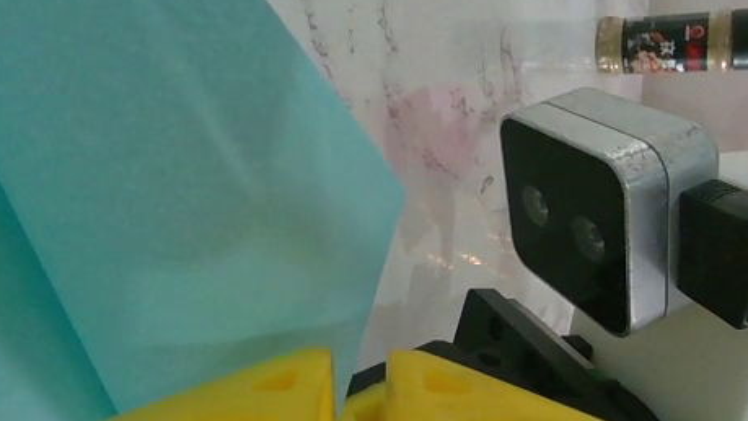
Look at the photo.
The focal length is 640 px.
the teal-blue paper located at (206, 206) depth from viewpoint:
0.11 metres
the teal-blue paper located at (206, 206) left-right relation to gripper:
Left
Hand cam up/down from the gripper's centerline for the teal-blue paper located at (206, 206):
Up
